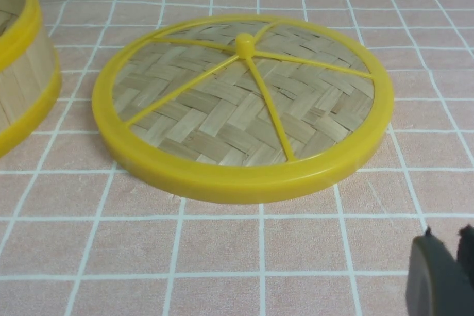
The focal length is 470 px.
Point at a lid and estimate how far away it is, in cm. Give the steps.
Position in the image: (243, 120)
Endpoints: (94, 109), (391, 109)
Apparent size = 391 - 94 = 297 px
Actual size: about 20.8 cm
Distance from the camera = focal length * actual size / apparent size = 470 * 20.8 / 297 = 32.9 cm
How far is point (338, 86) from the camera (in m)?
0.340
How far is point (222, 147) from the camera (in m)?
0.296
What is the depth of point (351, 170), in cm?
30.1
